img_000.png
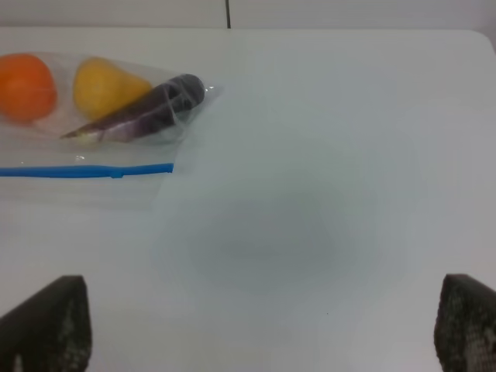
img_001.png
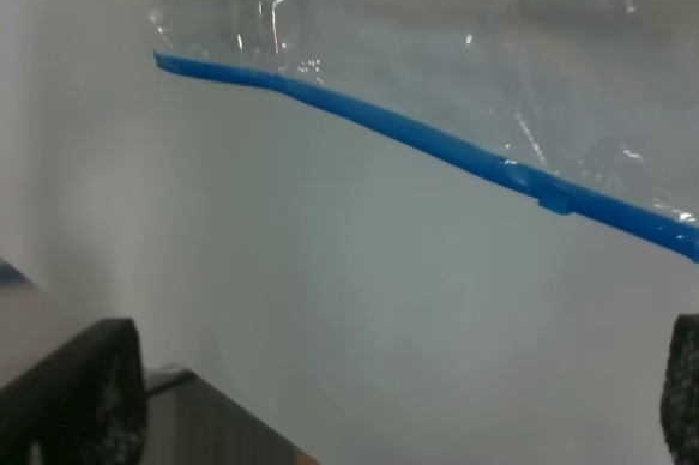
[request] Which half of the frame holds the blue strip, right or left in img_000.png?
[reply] Left.
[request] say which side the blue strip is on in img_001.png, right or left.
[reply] Right.
